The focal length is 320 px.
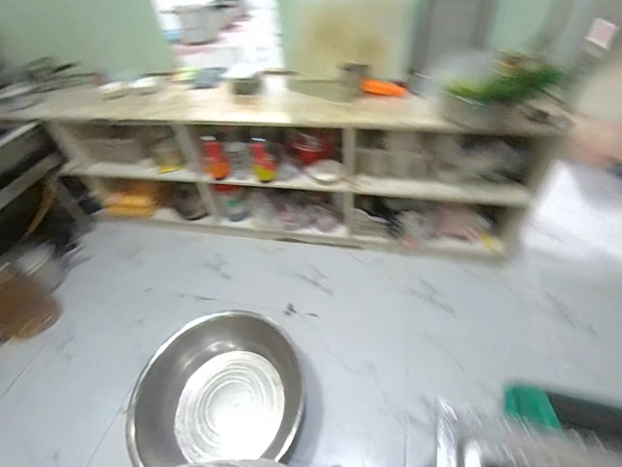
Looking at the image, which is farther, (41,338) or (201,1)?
(201,1)

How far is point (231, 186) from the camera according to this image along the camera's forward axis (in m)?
1.626

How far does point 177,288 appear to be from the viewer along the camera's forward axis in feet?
5.193

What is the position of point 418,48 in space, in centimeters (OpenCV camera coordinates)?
(47.7, -82.0, 141.3)

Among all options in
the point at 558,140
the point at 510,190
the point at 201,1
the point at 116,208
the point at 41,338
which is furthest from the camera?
the point at 201,1

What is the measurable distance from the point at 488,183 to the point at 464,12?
2.394 feet

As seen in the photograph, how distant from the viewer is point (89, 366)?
4.628 ft

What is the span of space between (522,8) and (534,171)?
933 mm

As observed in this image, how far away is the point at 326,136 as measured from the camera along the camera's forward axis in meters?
1.483

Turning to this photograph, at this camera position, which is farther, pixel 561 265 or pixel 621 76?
pixel 561 265

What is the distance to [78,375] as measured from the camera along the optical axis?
1.390 meters

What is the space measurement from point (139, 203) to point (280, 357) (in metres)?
1.176

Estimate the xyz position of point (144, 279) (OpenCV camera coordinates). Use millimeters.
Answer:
(-829, 228, 1586)

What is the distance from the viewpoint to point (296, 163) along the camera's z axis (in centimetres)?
149.5

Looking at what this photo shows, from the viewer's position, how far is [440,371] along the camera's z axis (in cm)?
121.1

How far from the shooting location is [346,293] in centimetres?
164.4

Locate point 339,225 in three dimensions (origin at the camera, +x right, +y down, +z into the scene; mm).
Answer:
(143, -41, 1588)

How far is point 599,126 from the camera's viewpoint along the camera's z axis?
4.774ft

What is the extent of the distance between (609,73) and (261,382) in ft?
6.434

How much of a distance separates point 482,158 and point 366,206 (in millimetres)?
513

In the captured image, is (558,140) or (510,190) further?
(510,190)

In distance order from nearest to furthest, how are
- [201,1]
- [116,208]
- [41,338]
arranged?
[41,338]
[116,208]
[201,1]

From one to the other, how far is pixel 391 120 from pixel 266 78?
0.633m
